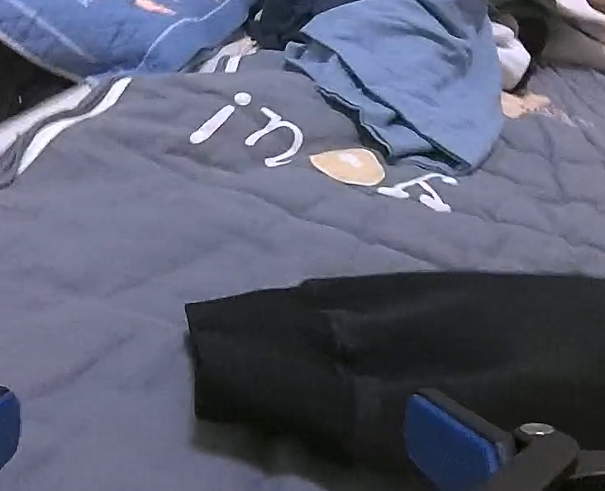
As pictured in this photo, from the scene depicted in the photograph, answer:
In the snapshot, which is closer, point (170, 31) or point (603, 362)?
point (603, 362)

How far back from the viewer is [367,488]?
22.5cm

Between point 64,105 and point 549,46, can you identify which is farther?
point 549,46

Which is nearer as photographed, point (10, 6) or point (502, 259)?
point (502, 259)

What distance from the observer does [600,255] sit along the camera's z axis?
0.420m

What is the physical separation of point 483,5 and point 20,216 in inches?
21.99

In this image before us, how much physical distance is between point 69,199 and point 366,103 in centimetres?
27.7

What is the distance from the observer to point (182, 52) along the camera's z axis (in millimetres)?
665

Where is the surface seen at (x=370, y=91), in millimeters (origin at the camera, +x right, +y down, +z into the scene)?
(62, -135, 532)

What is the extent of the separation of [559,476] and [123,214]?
0.309 meters

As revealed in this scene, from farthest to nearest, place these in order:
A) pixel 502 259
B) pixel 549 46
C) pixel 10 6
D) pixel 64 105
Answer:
pixel 549 46
pixel 10 6
pixel 64 105
pixel 502 259

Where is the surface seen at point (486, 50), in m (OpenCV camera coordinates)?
(0.219, -0.223, 0.673)

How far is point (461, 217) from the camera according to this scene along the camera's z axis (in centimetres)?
42.0

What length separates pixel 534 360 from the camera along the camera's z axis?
0.832 feet

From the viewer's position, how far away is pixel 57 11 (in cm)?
61.0

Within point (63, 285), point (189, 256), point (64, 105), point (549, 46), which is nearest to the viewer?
point (63, 285)

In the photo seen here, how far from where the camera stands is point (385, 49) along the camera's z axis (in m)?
0.570

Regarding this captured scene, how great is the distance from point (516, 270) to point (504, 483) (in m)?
0.311

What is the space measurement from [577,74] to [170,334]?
2.966ft

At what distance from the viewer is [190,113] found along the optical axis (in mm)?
446

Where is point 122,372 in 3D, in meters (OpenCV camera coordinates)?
(-0.076, 0.055, 0.254)

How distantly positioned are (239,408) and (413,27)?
1.564 feet

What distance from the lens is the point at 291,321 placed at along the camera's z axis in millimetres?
268
